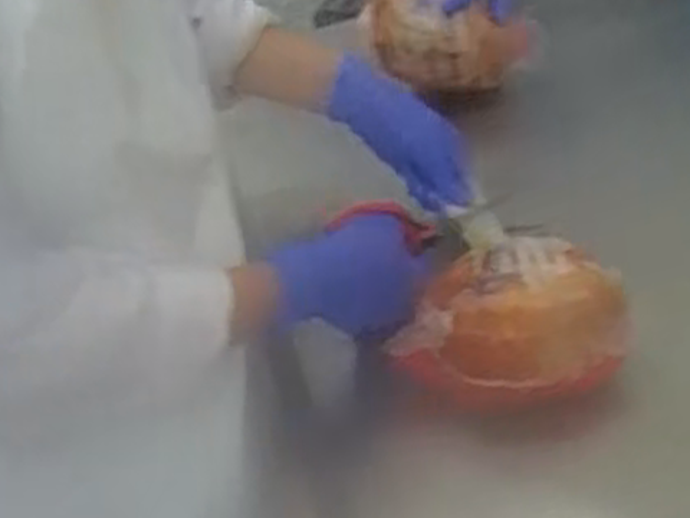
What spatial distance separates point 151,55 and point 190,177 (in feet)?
0.272

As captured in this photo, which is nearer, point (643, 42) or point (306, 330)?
point (306, 330)

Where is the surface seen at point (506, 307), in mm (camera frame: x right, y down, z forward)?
(106, 32, 750)

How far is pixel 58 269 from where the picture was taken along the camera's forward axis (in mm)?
695

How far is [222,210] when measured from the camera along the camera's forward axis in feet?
2.513

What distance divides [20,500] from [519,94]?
60.6cm

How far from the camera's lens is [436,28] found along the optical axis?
1.074m

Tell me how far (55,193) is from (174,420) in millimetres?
170

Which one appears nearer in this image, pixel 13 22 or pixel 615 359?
pixel 13 22

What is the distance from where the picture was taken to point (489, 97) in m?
1.131

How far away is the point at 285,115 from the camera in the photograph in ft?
3.377

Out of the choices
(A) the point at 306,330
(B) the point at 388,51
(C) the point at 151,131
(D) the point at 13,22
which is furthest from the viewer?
(B) the point at 388,51

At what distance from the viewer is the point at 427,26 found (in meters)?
1.078

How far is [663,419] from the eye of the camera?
791 mm

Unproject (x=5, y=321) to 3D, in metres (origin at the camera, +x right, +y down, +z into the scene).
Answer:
(-0.200, 0.038, 0.722)

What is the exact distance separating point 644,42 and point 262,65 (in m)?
0.421

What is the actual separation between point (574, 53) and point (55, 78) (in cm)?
65.0

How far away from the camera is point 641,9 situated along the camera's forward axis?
122.9 centimetres

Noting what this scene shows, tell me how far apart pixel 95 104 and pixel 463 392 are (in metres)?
0.300

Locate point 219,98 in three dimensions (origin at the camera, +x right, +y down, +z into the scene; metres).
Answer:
(-0.107, -0.139, 1.043)

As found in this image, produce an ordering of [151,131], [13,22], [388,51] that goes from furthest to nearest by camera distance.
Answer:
[388,51] → [151,131] → [13,22]

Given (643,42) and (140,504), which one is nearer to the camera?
(140,504)

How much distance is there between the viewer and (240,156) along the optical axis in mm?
1064
